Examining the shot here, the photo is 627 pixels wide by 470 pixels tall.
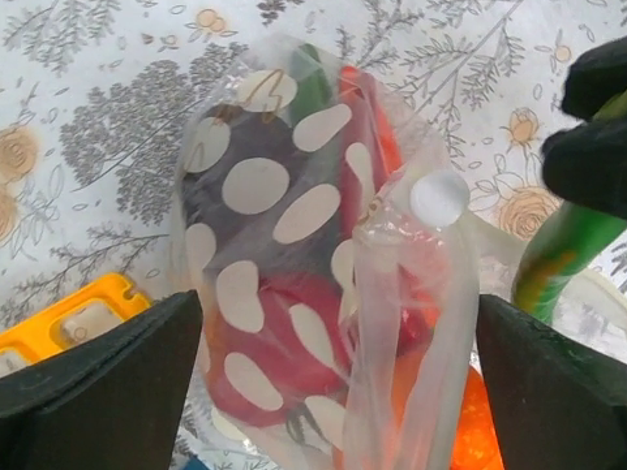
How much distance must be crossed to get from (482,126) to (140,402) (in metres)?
0.27

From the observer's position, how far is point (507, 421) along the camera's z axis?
4.68 inches

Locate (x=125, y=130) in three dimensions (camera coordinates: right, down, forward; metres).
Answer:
(-0.111, -0.062, 0.337)

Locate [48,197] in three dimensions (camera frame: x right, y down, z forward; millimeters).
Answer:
(-158, -23, 344)

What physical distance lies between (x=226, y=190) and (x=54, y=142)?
160 mm

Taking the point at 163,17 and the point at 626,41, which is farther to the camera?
the point at 163,17

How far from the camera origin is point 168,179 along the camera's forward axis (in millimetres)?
336

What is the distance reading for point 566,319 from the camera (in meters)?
0.32

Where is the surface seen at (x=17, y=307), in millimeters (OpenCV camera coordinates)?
(-180, 44, 349)

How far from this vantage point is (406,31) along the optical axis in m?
0.32

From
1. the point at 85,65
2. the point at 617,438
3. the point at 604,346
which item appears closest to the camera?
the point at 617,438

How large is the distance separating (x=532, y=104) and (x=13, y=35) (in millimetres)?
308

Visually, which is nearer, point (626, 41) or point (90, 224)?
point (626, 41)

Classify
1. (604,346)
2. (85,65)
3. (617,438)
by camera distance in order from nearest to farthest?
(617,438)
(604,346)
(85,65)

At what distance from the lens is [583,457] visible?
0.08 meters

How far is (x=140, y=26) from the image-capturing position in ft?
1.09

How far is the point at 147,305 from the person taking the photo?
32.8cm

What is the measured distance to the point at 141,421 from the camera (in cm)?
10.9

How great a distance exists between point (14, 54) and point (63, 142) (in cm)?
6.0

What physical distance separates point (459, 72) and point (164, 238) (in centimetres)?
19.8

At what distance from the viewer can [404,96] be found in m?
0.32

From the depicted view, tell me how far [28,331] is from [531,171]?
0.987 ft

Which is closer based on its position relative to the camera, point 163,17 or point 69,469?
point 69,469
